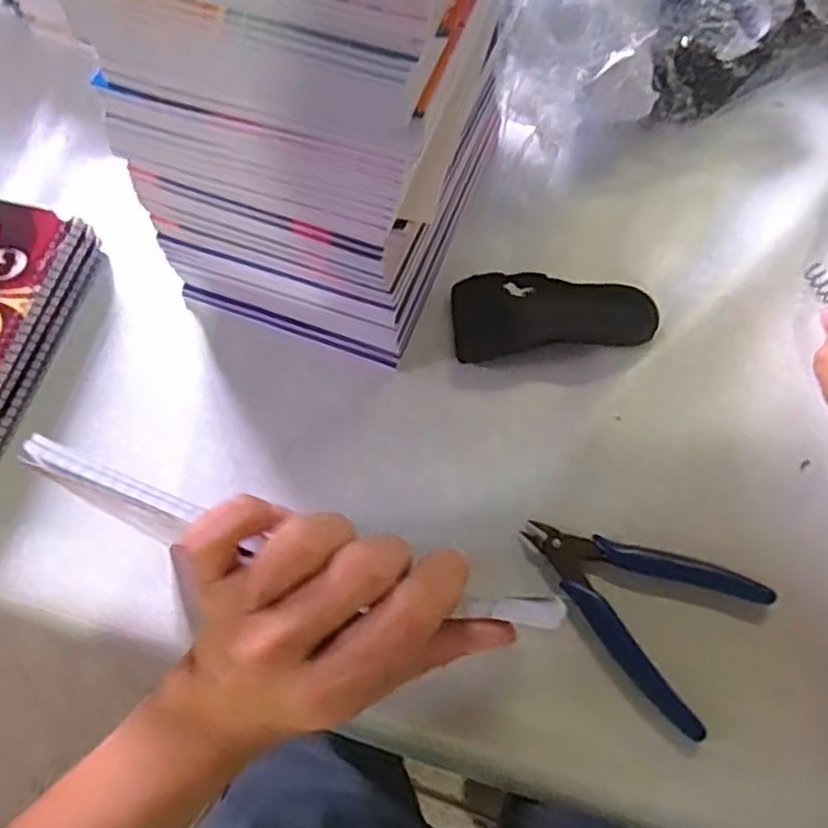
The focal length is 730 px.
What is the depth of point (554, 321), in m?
0.44
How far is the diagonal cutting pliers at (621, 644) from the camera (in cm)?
37.8
